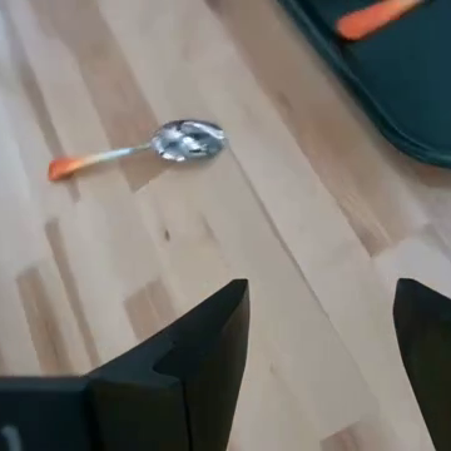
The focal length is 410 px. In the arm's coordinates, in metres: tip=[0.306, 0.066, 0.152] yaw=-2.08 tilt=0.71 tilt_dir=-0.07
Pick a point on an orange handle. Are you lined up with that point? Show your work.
Orange handle: at (363, 20)
Going straight down, the gripper lands at: (388, 323)
Error right in the picture ≈ -0.002 m
Error up in the picture ≈ 0.220 m
Picture right, in the arm's axes = (cos(yaw), sin(yaw)) = (cos(-2.08), sin(-2.08)) = (-0.487, -0.873)
Picture up, in the arm's axes = (-sin(yaw), cos(yaw)) = (0.873, -0.487)
Move = error right · picture right + error up · picture up = -0.002 · (-0.487, -0.873) + 0.220 · (0.873, -0.487) = (0.193, -0.105) m
Goal = tip + move = (0.306, 0.066) + (0.193, -0.105) = (0.499, -0.039) m
Length of the move = √(0.193² + (-0.105)²) = 0.220 m
Lined up (within 0.02 m)? 0.220 ≥ 0.02, so no
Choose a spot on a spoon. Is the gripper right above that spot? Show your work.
Spoon: at (188, 139)
Going straight down, the gripper lands at: (388, 323)
Error right in the picture ≈ -0.139 m
Error up in the picture ≈ 0.141 m
Picture right, in the arm's axes = (cos(yaw), sin(yaw)) = (cos(-2.08), sin(-2.08)) = (-0.487, -0.873)
Picture up, in the arm's axes = (-sin(yaw), cos(yaw)) = (0.873, -0.487)
Move = error right · picture right + error up · picture up = -0.139 · (-0.487, -0.873) + 0.141 · (0.873, -0.487) = (0.191, 0.053) m
Goal = tip + move = (0.306, 0.066) + (0.191, 0.053) = (0.497, 0.119) m
Length of the move = √(0.191² + 0.053²) = 0.198 m
Lined up (within 0.02 m)? 0.198 ≥ 0.02, so no
